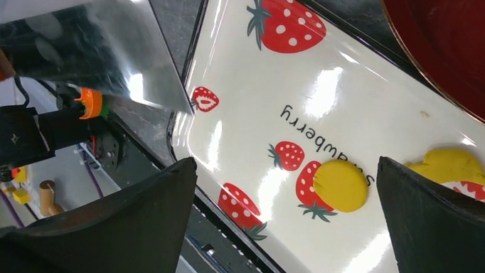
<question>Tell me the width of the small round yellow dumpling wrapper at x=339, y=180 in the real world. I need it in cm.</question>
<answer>The estimated width of the small round yellow dumpling wrapper at x=339, y=180 is 5.2 centimetres.</answer>
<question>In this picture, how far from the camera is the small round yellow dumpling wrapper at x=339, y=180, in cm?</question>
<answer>From the lens, the small round yellow dumpling wrapper at x=339, y=180 is about 28.1 centimetres away.</answer>
